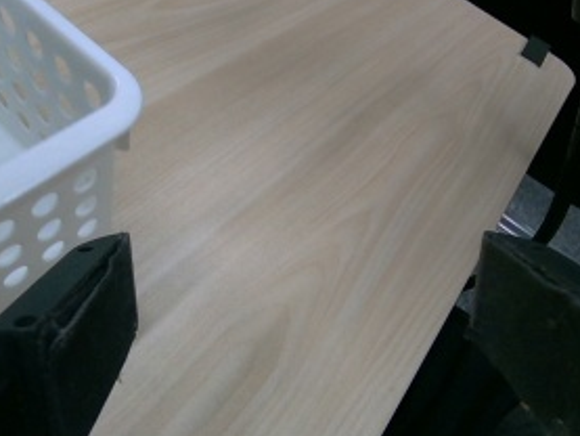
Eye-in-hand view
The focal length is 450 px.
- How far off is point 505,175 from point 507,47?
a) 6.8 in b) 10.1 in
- a
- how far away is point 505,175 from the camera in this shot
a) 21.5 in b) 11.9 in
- b
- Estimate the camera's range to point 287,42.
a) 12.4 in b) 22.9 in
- a
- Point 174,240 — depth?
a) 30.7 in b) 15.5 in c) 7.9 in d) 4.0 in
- c
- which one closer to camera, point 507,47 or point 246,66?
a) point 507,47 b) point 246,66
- b
